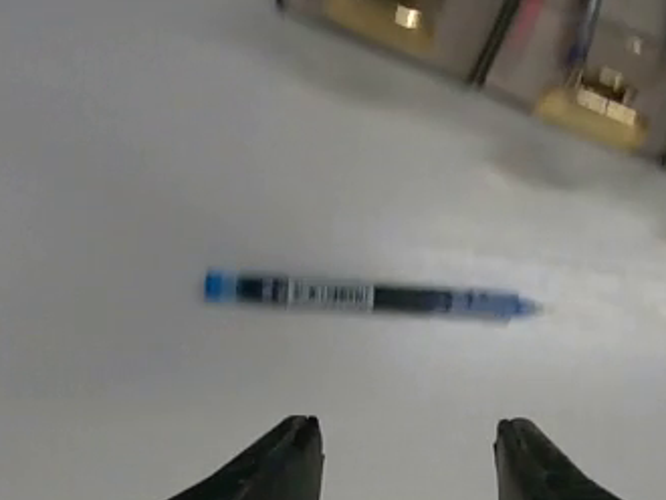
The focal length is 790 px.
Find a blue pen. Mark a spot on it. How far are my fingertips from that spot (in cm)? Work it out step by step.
Where the fingertips would meet: pixel (404, 432), depth ≈ 14.9 cm
Blue pen: pixel (225, 285), depth ≈ 27.4 cm
Ahead = object depth - fingertip depth = 27.4 - 14.9 = 12.5 cm
Right of the fingertips ≈ -6.7 cm
Down from the fingertips ≈ -3.7 cm
Distance = √(ahead² + right² + down²) = √(12.5² + (-6.7)² + (-3.7)²) = 14.7 cm
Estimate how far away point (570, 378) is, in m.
0.291
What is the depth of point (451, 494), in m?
0.278
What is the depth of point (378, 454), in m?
0.275
